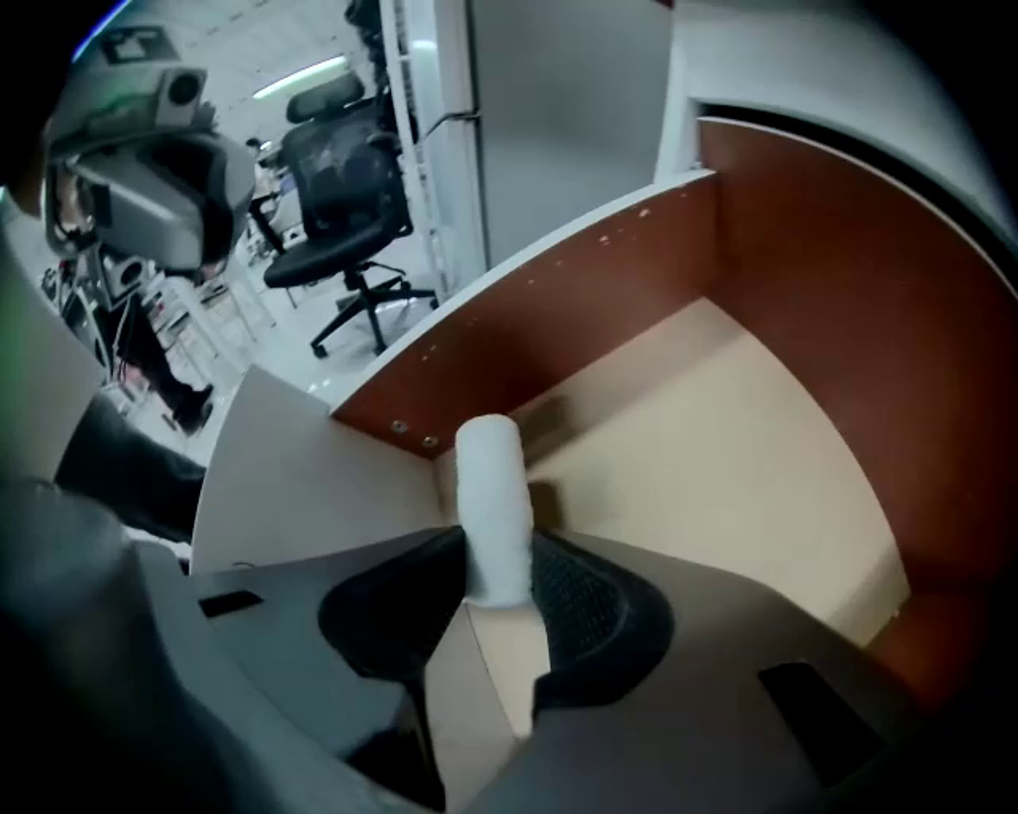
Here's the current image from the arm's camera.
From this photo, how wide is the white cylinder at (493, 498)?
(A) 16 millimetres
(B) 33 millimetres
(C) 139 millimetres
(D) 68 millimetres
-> B
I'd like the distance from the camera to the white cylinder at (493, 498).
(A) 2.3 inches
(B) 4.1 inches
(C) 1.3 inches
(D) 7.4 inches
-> B
